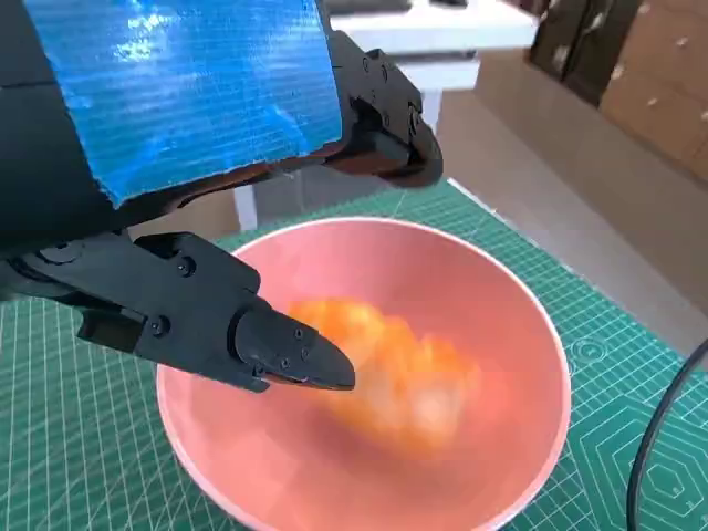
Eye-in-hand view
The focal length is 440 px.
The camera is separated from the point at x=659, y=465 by 26.5 centimetres.
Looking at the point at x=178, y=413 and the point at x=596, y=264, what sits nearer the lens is the point at x=178, y=413.
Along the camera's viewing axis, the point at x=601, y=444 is 27.5 centimetres out.
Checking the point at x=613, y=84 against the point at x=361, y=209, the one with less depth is the point at x=361, y=209.
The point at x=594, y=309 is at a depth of 36.6 centimetres.
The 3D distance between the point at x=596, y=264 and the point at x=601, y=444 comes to 146.2 centimetres.
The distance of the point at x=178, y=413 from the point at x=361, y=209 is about 32.1 centimetres.
